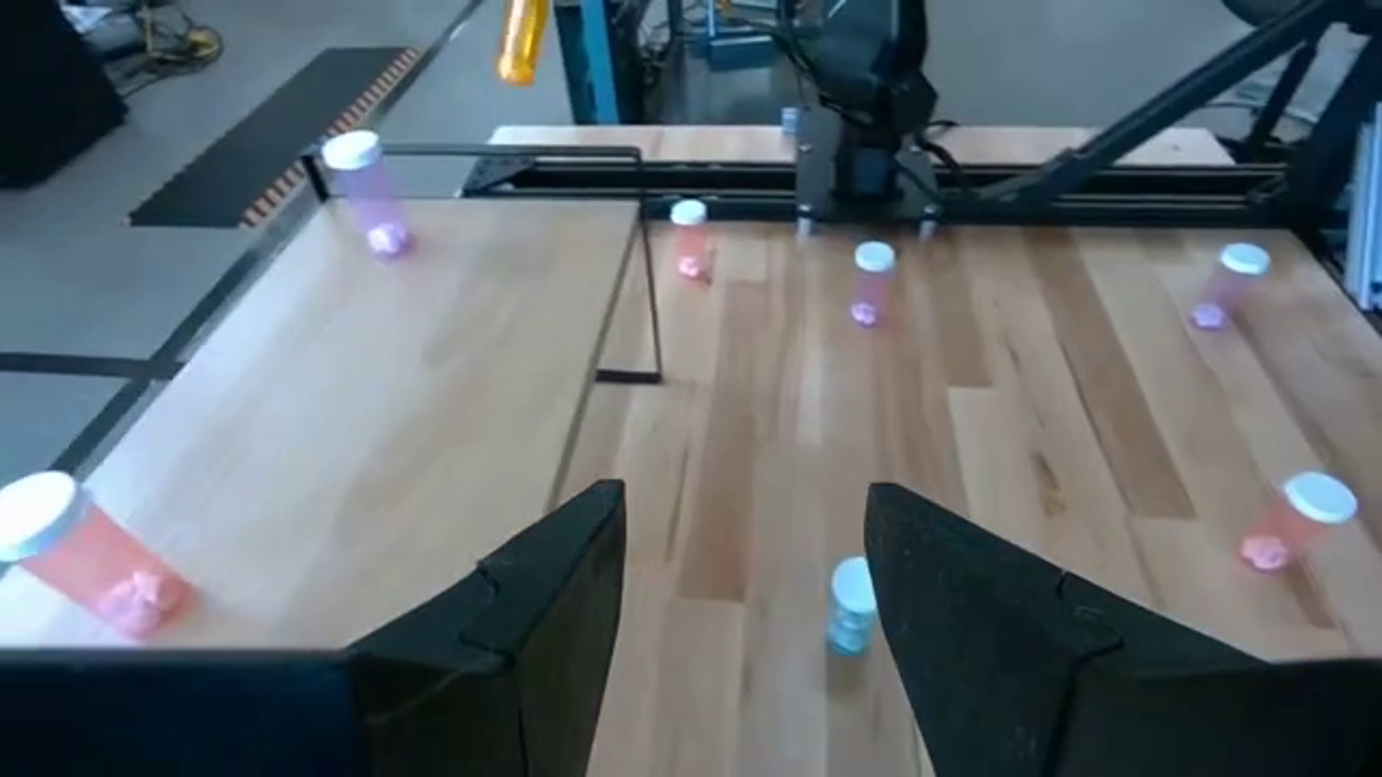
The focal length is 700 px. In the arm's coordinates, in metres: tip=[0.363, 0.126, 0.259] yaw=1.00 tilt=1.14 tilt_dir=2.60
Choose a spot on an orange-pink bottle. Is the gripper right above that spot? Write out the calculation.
Orange-pink bottle: at (65, 540)
Going straight down, the gripper lands: below the image
Offset right in the image ≈ -0.202 m
Offset up in the image ≈ 0.050 m
Image right, in the arm's axes = (cos(yaw), sin(yaw)) = (cos(1.00), sin(1.00)) = (0.540, 0.841)
Image up, in the arm's axes = (-sin(yaw), cos(yaw)) = (-0.841, 0.540)
Move = offset right · image right + offset up · image up = -0.202 · (0.540, 0.841) + 0.050 · (-0.841, 0.540) = (-0.151, -0.143) m
New position = tip + move = (0.363, 0.126) + (-0.151, -0.143) = (0.212, -0.017) m
Length of the move = √((-0.151)² + (-0.143)²) = 0.208 m
Lined up (within 0.02 m)? 0.208 ≥ 0.02, so no
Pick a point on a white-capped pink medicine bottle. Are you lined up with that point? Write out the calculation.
White-capped pink medicine bottle: at (353, 152)
Going straight down, the gripper lands: below the image
Offset right in the image ≈ -0.185 m
Offset up in the image ≈ 0.265 m
Image right, in the arm's axes = (cos(yaw), sin(yaw)) = (cos(1.00), sin(1.00)) = (0.540, 0.841)
Image up, in the arm's axes = (-sin(yaw), cos(yaw)) = (-0.841, 0.540)
Move = offset right · image right + offset up · image up = -0.185 · (0.540, 0.841) + 0.265 · (-0.841, 0.540) = (-0.323, -0.012) m
New position = tip + move = (0.363, 0.126) + (-0.323, -0.012) = (0.040, 0.114) m
Length of the move = √((-0.323)² + (-0.012)²) = 0.323 m
Lined up (within 0.02 m)? 0.323 ≥ 0.02, so no
